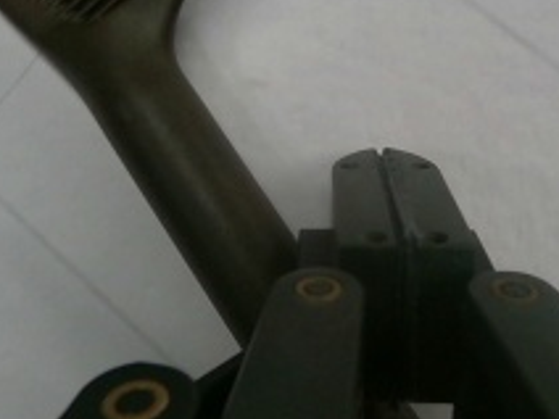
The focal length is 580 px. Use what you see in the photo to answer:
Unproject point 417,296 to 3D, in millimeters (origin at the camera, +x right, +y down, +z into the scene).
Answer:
(18, 11, 75)

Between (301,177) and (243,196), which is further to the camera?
(301,177)

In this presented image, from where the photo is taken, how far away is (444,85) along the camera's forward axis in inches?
4.32

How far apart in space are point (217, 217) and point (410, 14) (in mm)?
58

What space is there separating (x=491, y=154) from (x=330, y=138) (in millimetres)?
32

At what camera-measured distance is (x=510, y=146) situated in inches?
4.23

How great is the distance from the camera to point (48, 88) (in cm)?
12.4

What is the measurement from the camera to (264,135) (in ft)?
0.380

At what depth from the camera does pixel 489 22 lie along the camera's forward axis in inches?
4.26

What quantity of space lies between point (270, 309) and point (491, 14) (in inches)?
3.05

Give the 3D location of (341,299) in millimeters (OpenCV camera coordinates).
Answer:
(8, 11, 69)

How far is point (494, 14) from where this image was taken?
0.108 meters

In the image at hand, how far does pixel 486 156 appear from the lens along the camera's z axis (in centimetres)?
10.8

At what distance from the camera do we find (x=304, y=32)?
0.115m

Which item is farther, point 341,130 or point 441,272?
point 341,130

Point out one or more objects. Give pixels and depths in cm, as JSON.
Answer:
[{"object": "comb", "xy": [154, 104], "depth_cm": 9.2}]

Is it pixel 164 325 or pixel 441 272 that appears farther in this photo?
pixel 164 325
